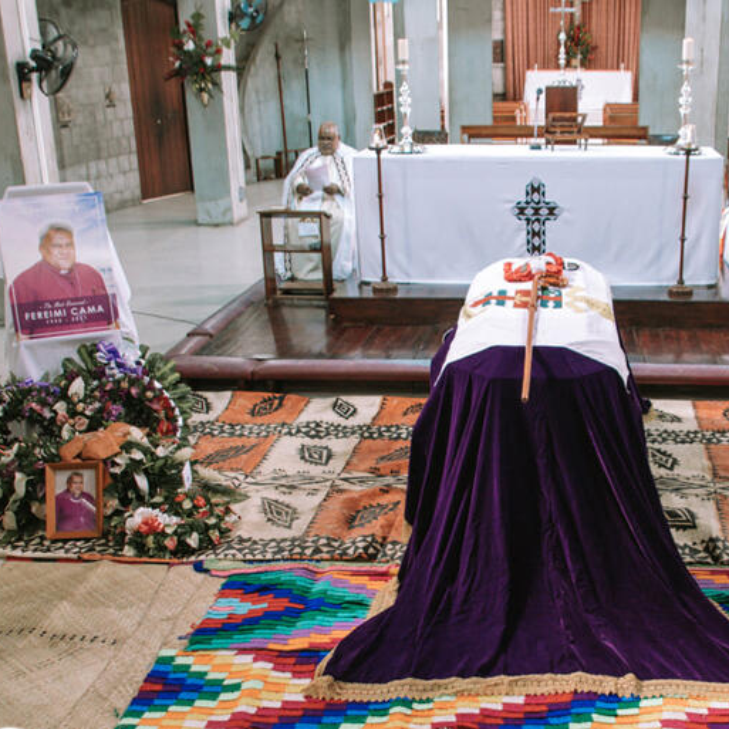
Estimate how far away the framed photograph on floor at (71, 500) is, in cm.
444.5
